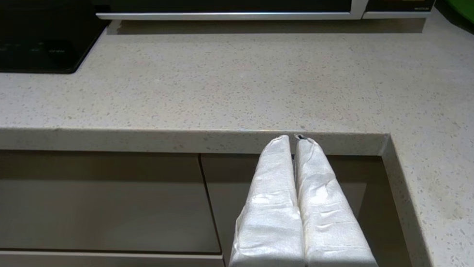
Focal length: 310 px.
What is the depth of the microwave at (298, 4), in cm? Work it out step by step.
Physical size ≈ 48.0 cm
Edge pixels: (94, 4), (433, 4)
Apparent size = 433 − 94 = 339 px
Distance = focal length × physical size ÷ apparent size = 310 × 48.0 ÷ 339 = 43.9 cm
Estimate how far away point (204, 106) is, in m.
0.374
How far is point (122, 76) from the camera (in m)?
0.420
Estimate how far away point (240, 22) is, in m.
0.496
